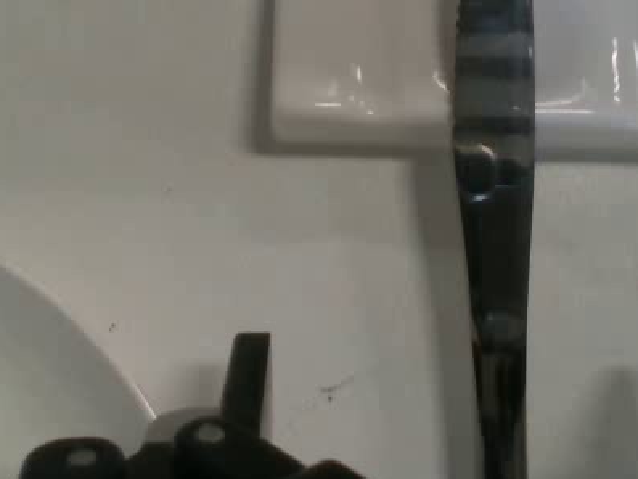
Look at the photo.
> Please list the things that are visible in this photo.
A long dark object, a glossy white item with a rounded corner, a curved white rim, and black gripper parts are visible on a pale surface.
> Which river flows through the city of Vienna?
The Danube flows through Vienna.
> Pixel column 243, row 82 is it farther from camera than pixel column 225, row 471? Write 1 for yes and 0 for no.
1
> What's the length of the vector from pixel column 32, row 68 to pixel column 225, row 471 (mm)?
Estimated: 134 mm.
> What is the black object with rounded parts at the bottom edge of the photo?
Part of the robot's gripper
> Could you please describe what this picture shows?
The picture shows a close view from above of a pale surface with a slender dark object lying across the edge of a glossy white item, a curved white rim at the left, and part of a black gripper at the bottom.
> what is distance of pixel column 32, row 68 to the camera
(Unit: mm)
Somewhere near 222 mm.
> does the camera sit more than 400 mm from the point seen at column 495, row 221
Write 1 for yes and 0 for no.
0
